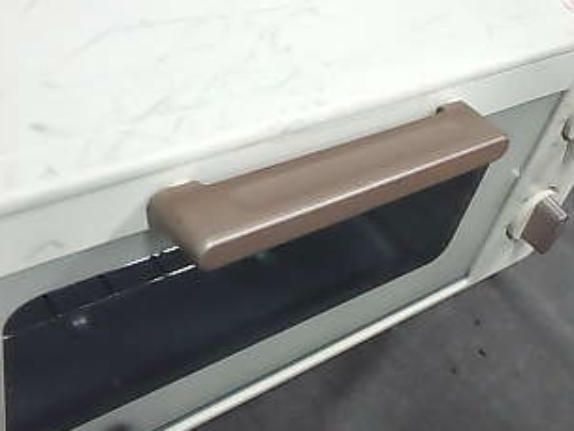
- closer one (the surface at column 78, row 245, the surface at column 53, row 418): surface at column 78, row 245
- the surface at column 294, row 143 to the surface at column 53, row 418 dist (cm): 14.2
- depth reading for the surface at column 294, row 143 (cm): 28.0
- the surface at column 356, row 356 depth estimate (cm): 47.5
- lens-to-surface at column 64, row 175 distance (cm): 23.9
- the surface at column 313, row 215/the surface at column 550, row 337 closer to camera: surface at column 313, row 215
